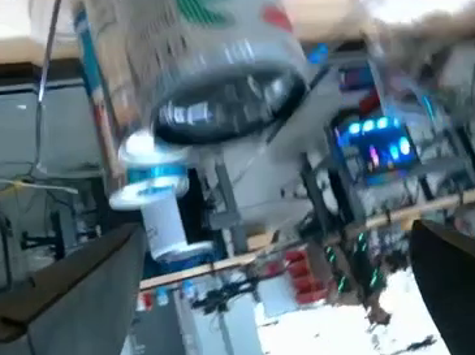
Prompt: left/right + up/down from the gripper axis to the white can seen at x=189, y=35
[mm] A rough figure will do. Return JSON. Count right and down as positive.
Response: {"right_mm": -28, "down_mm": -47}

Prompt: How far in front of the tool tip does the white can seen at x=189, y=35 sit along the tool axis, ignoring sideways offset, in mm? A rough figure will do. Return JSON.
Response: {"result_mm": 92}

